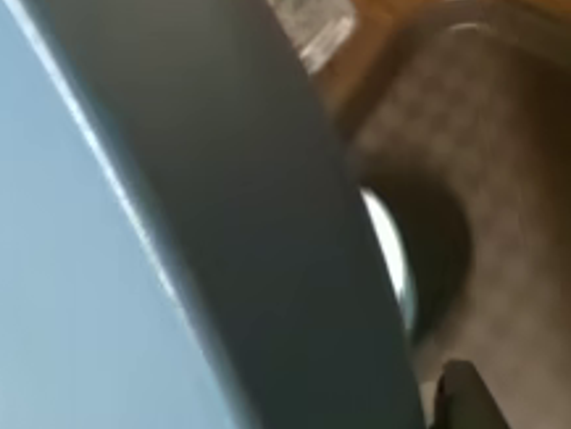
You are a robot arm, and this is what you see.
Prompt: Okay, the point at <106, 388> versus the point at <453, 40>: which one's closer to the camera? Reply in plain English.
Response: The point at <106, 388>, by the look of it.

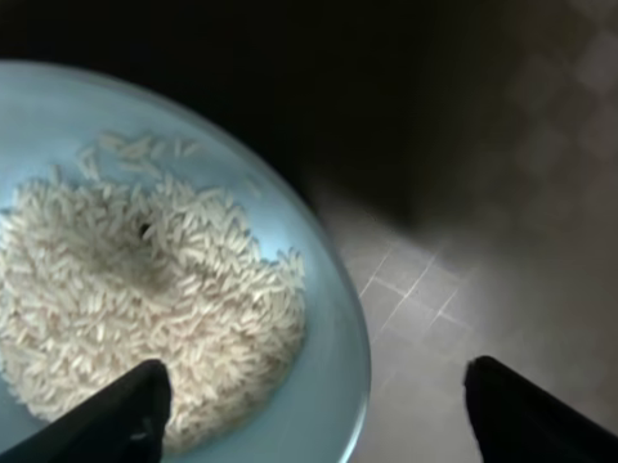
Prompt: Okay, the point at <406, 353> versus the point at <83, 170>: which one's closer to the camera? Reply in plain English.
Response: The point at <83, 170>, by the look of it.

